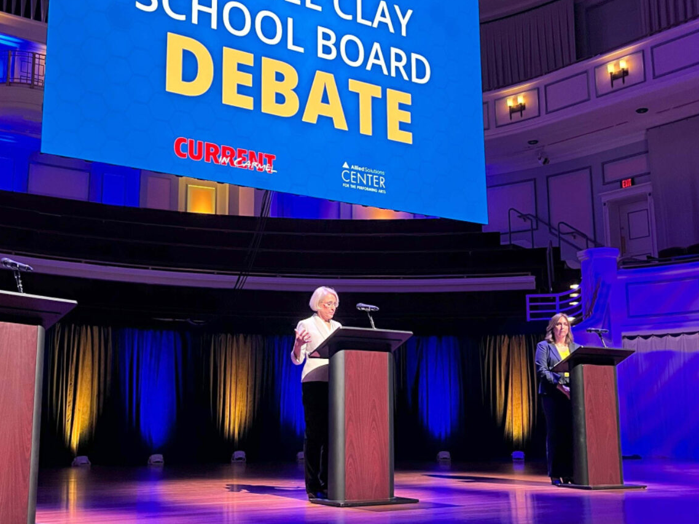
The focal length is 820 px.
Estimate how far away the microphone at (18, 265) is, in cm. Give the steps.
Edges: (0, 260), (32, 271)
Physical size parallel to the image plane ≈ 11.4 cm
Apparent size = √((32 - 0)² + (271 - 260)²) = 34 px
Distance = focal length · physical size / apparent size = 820 · 11.4 / 34 = 274.9 cm
